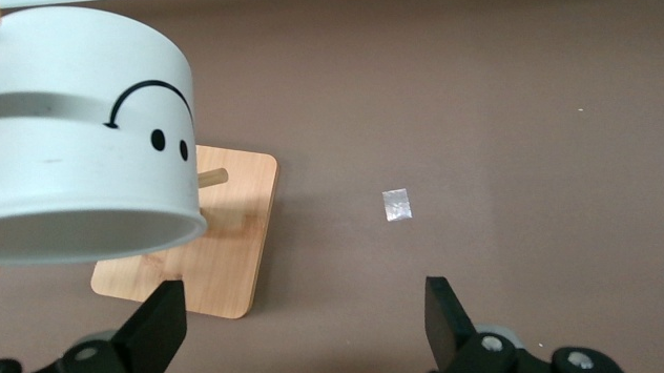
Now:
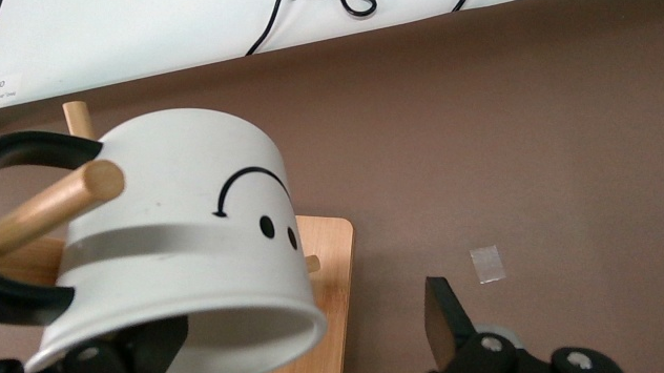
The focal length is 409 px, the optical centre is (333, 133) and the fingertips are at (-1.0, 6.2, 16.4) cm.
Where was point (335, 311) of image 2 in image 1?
[252, 238]
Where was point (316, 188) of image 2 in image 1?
[247, 125]
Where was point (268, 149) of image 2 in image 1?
[176, 65]
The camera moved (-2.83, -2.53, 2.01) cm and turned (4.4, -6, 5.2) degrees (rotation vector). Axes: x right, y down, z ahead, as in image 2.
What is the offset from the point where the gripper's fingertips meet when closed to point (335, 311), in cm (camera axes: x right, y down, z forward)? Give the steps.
In image 1: (252, 238)
Lens distortion: small
Corrected for the turn = (252, 238) rotated by (-4.4, 6, -5.2) degrees = (306, 276)
Shift in y = 276 - 311 = -35 px
Pixels from centre = 276 - 133 = 143 px
Depth = (focal length × move down - pixels from centre × move ahead) / shift = (409 × (-2.53) - 143 × 2.01) / (-35) = (-1034.77 - 287.43) / (-35) = -1322.2 / (-35) = 37.8 cm
Right of the camera = (x - centre x) × depth / focal length = (335 - 333) × 37.8 / 409 = 0.2 cm
Down from the camera = (y - centre y) × depth / focal length = (311 - 133) × 37.8 / 409 = 16.5 cm
Offset = (right, down, depth) - fingertips = (0.2, 16.5, 37.8) - (-1.0, 6.2, 16.4) = (1.2, 10.3, 21.4) cm
Would the fingertips close on that exact spot? no
